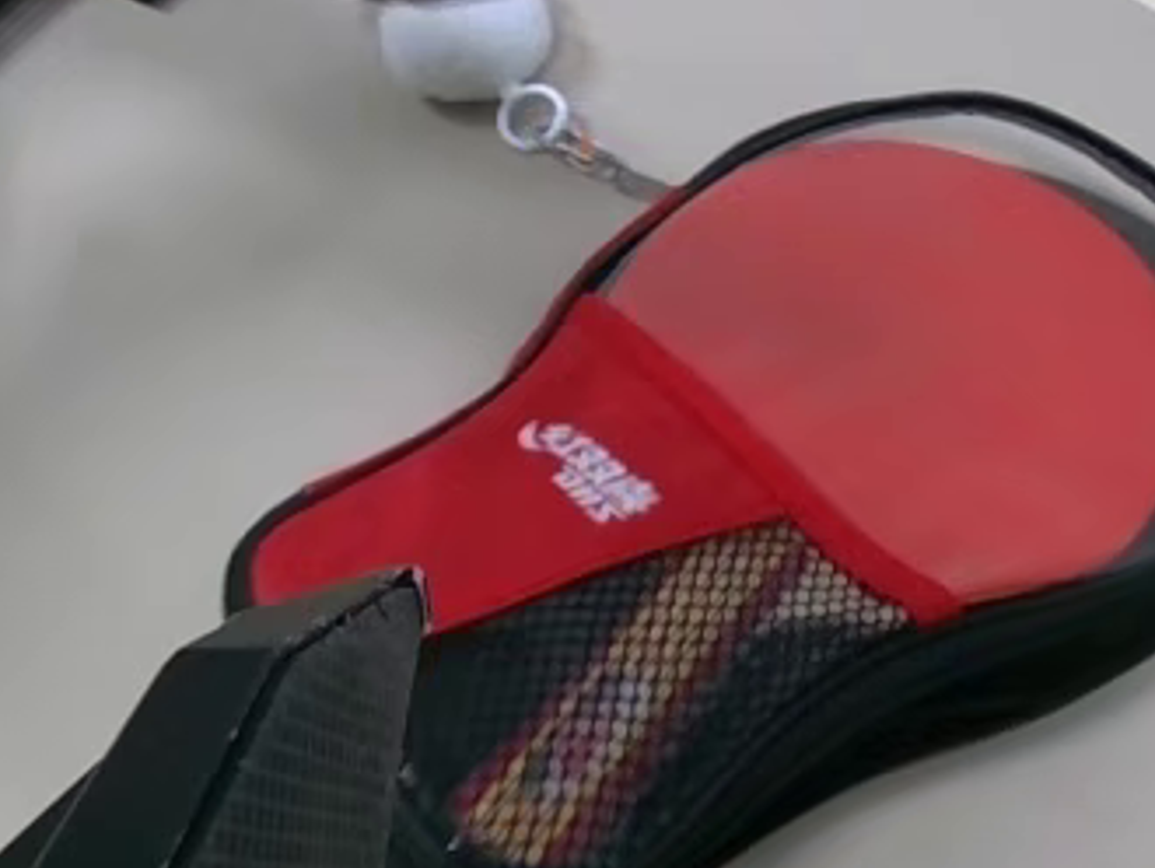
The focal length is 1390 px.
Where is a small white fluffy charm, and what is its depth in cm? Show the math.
Position in the image: (463, 47)
Endpoints: (386, 62), (554, 28)
Size in the image = √((554 - 386)² + (62 - 28)²) = 171 px
Actual size ≈ 5.2 cm
Depth = focal length · actual size / size in the image = 1390 · 5.2 / 171 = 42.3 cm
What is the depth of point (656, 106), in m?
0.44
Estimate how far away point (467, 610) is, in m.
0.29
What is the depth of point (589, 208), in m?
0.41
